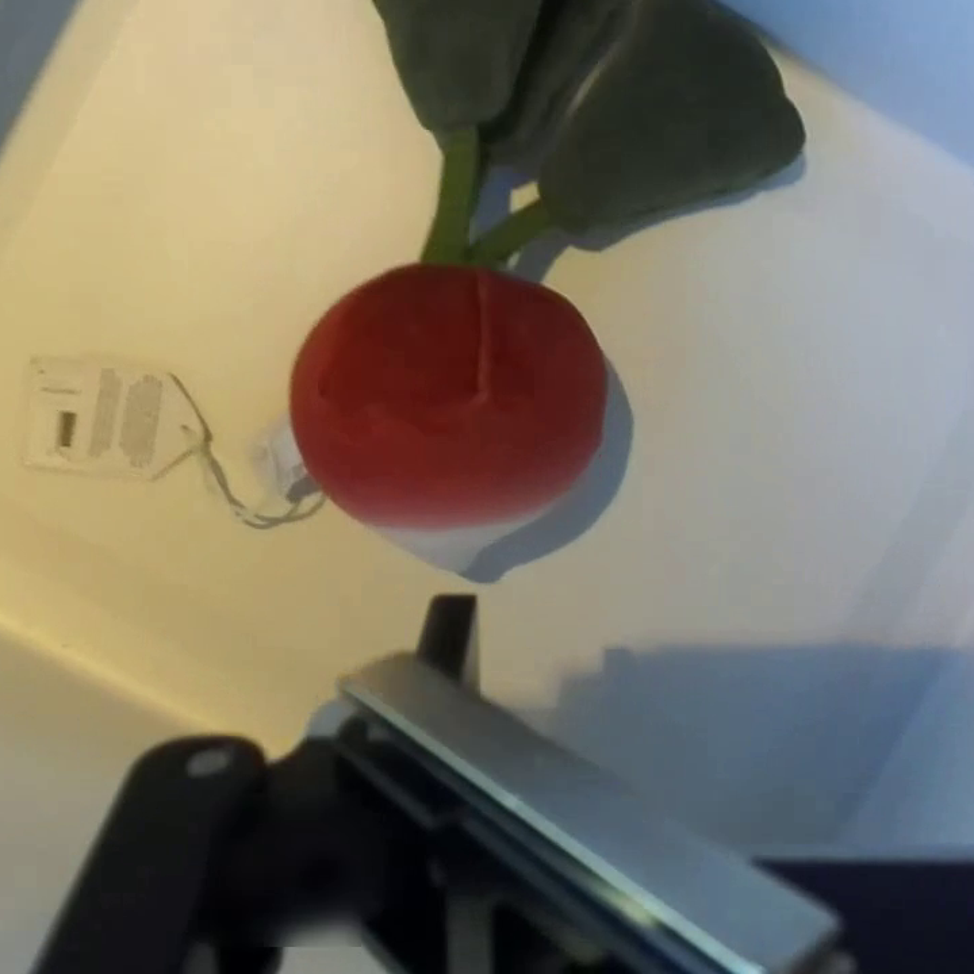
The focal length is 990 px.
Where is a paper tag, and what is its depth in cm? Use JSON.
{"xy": [114, 421], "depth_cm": 29.8}
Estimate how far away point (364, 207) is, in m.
0.292
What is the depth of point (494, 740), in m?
0.103
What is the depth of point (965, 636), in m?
0.315
